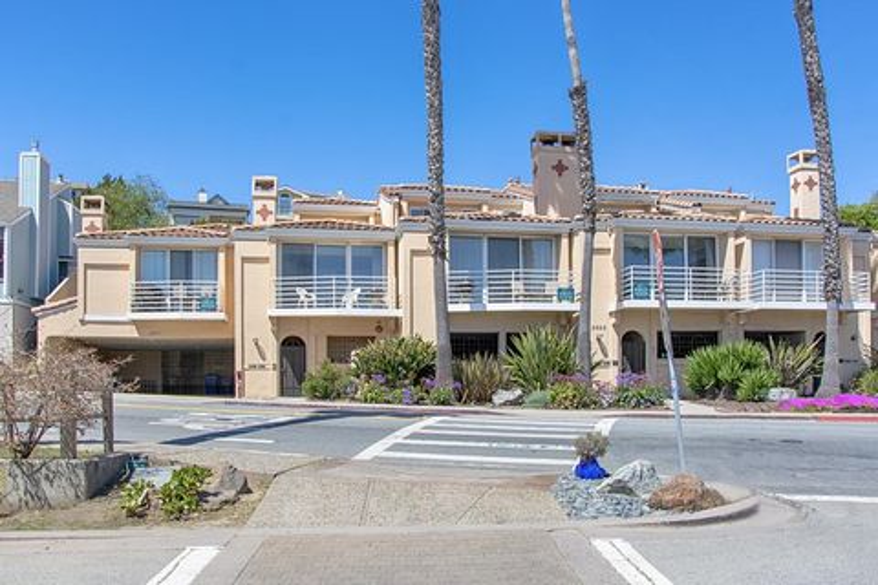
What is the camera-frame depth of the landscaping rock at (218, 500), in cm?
943.0
